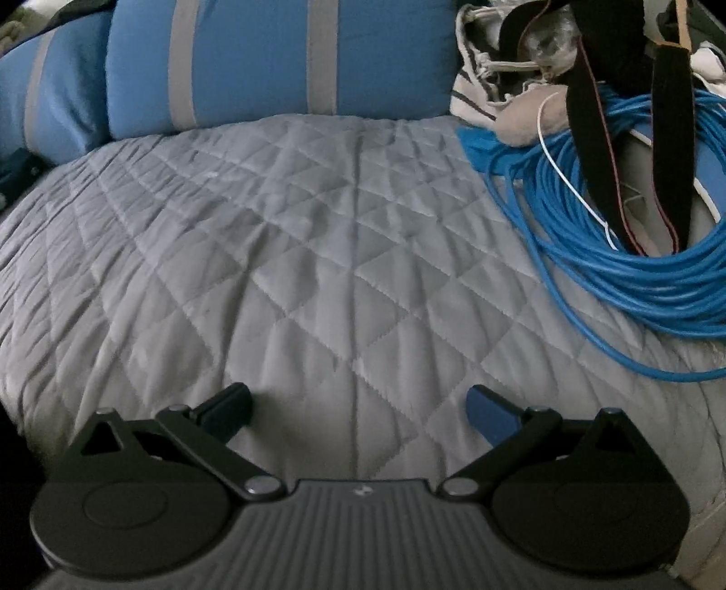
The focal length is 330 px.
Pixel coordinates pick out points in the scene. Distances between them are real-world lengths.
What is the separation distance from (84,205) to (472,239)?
0.408 m

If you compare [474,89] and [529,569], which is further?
[474,89]

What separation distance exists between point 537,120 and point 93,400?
42.4 cm

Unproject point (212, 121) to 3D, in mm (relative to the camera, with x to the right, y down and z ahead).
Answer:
(-222, -276, 419)

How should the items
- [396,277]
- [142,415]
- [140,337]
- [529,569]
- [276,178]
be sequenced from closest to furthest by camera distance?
[529,569], [142,415], [140,337], [396,277], [276,178]

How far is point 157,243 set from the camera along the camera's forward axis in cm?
22.0

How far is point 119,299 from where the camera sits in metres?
0.179

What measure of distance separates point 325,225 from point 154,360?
144mm

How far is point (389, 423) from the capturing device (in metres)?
0.136

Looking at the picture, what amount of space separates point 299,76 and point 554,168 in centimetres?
34.5

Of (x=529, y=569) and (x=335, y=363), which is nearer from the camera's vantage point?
(x=529, y=569)

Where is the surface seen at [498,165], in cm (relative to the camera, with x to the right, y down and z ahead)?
(14.9, -15.2, 32.2)

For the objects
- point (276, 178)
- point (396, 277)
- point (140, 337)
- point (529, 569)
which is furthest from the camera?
point (276, 178)

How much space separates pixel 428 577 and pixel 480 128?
0.458 metres

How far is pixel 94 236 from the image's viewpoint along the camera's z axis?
236mm

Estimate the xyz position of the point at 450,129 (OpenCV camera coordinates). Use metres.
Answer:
(0.118, -0.231, 0.389)

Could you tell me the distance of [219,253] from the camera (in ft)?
0.681

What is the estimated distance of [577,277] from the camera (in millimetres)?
202

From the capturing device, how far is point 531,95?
0.294m

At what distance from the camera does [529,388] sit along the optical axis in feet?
0.488

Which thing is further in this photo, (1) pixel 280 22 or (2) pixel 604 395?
(1) pixel 280 22

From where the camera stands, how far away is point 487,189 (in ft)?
0.954

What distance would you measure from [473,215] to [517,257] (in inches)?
2.20
